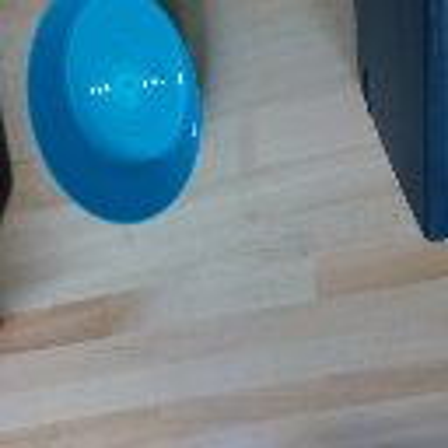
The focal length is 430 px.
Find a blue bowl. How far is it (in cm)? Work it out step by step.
Location: (113, 106)
Endpoints: (29, 112), (201, 112)
Apparent size = 201 - 29 = 172 px
Real size ≈ 12.4 cm
Depth = focal length * real size / apparent size = 430 * 12.4 / 172 = 31.0 cm
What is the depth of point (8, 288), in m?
0.397
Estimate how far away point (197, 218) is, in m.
0.373
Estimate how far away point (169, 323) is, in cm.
40.9
